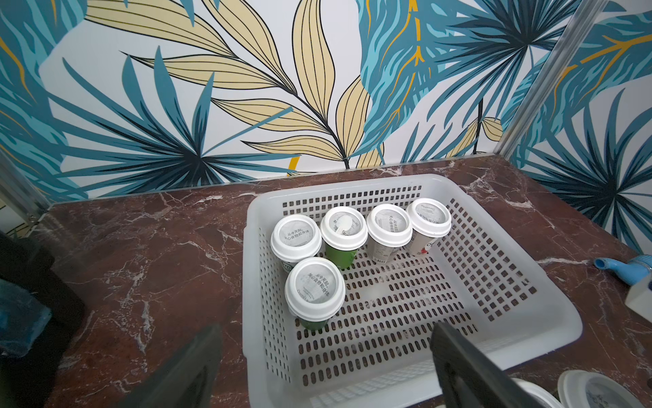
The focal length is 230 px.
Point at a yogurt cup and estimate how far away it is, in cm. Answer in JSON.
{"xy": [388, 220], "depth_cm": 36.5}
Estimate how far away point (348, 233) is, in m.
0.34
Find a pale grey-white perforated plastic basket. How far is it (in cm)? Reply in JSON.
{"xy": [476, 285], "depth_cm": 34.7}
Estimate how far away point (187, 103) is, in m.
0.43
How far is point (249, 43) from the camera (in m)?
0.40
